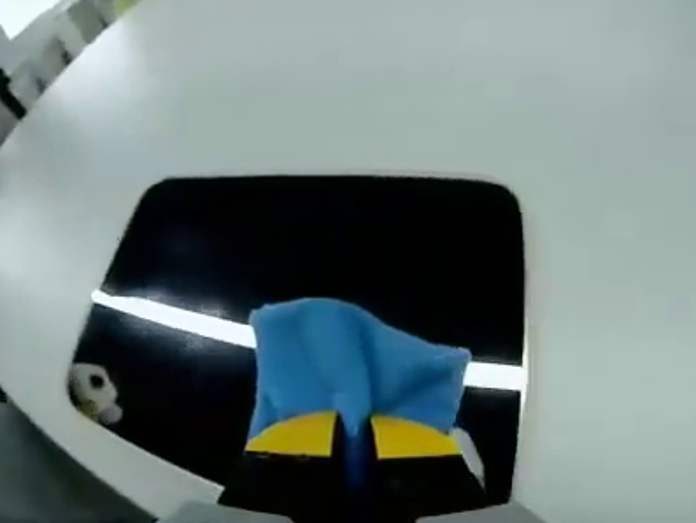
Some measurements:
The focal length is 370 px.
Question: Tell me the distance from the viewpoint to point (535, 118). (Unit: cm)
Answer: 19.2 cm.

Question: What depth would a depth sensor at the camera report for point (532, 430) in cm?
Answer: 11.6 cm.

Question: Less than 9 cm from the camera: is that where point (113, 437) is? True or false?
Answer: False.

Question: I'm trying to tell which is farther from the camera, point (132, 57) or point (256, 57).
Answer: Point (132, 57).

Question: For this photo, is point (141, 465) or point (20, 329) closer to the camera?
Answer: Point (141, 465).

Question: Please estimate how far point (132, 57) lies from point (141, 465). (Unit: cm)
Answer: 51.4 cm.

